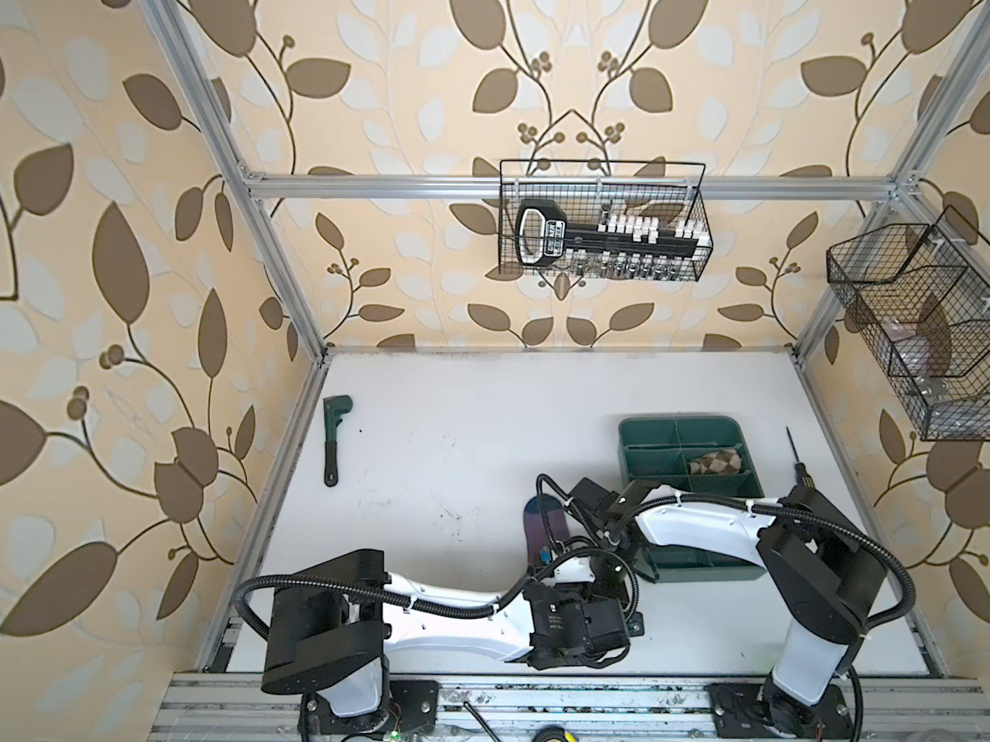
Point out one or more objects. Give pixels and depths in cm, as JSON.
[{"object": "black socket set holder", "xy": [543, 236], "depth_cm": 85.1}, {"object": "green pipe wrench black handle", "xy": [332, 405], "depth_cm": 110.4}, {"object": "aluminium base rail", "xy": [484, 726], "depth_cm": 73.5}]
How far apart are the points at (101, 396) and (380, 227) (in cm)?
55.6
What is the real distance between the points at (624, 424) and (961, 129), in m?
0.723
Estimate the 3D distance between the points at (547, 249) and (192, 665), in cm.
90.3
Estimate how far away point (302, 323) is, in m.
1.184
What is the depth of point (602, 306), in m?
1.162
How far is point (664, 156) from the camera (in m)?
0.904
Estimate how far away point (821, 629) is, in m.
0.486
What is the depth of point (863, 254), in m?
0.863
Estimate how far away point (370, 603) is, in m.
0.467
